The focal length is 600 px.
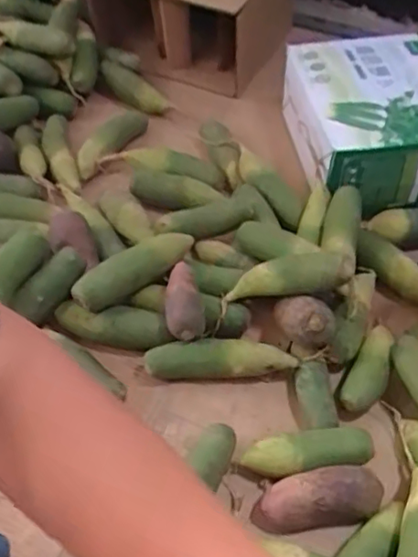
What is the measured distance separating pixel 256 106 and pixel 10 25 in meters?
0.512

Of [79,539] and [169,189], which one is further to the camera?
[169,189]

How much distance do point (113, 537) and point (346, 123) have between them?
95.8 cm

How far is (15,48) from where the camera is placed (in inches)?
50.12

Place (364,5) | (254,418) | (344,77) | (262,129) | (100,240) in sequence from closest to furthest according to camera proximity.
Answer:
(254,418), (100,240), (344,77), (262,129), (364,5)

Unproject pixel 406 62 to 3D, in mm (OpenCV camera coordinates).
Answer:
(366, -394, 1173)

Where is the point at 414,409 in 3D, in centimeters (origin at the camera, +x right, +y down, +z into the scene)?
(28.9, 18.4, 82.5)

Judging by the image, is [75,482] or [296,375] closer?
[75,482]

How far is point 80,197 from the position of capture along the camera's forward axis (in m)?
1.070

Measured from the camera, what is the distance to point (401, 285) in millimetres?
978

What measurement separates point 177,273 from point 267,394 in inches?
8.68

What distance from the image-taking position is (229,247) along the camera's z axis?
1.000m

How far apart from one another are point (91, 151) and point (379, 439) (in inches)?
29.32

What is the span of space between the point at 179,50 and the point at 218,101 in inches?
5.15

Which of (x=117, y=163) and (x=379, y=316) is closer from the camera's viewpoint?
(x=379, y=316)

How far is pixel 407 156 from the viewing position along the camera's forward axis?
1014 mm

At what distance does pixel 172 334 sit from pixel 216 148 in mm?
447

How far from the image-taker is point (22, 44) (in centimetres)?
126.8

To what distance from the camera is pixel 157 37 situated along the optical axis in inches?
53.41

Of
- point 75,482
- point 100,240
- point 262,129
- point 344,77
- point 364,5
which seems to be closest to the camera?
point 75,482

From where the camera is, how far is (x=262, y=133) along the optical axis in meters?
1.353

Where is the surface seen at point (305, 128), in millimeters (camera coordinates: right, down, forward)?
(182, -276, 1174)

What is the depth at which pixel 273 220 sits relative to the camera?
0.989 m
